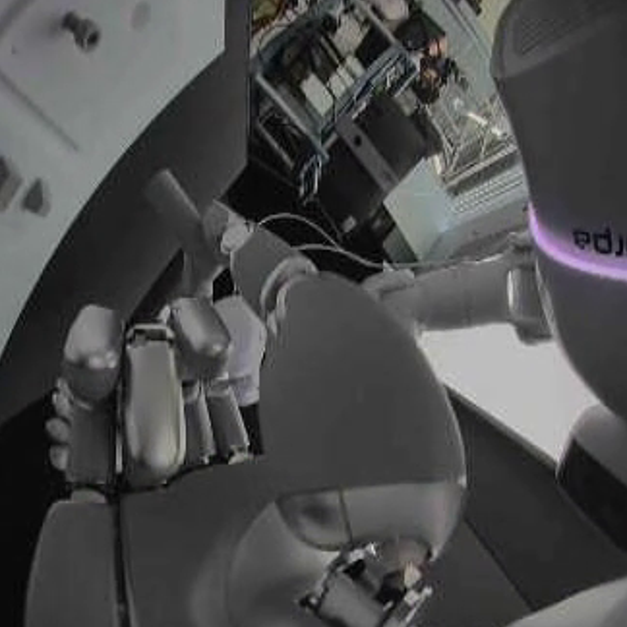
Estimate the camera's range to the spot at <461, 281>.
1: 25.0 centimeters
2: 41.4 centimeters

2: 41.4 centimeters

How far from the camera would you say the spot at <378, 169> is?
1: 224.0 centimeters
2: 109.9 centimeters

2: 109.9 centimeters

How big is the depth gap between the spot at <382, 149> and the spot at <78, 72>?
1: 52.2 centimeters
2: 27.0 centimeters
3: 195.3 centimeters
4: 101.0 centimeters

4: 101.0 centimeters

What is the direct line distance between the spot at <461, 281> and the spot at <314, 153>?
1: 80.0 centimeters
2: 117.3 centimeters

1: 80.0 centimeters

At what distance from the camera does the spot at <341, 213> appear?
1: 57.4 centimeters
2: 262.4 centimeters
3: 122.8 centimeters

3: 122.8 centimeters

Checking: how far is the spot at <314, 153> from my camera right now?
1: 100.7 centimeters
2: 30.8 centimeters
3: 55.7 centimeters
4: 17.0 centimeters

1: 100.7 centimeters

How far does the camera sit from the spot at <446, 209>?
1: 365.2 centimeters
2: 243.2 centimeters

1: 365.2 centimeters

